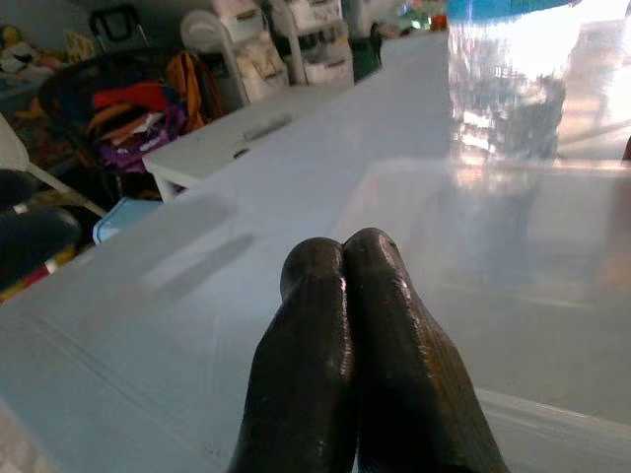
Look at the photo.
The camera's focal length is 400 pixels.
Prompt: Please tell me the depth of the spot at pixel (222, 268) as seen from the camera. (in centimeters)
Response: 22 cm

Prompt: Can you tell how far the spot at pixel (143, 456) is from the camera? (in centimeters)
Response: 14 cm

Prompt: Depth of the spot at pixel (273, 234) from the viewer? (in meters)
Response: 0.23 m

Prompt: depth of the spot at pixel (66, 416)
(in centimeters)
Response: 16 cm

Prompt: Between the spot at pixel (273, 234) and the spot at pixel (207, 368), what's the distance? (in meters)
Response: 0.09 m

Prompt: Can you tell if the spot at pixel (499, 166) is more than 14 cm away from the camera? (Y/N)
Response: Y

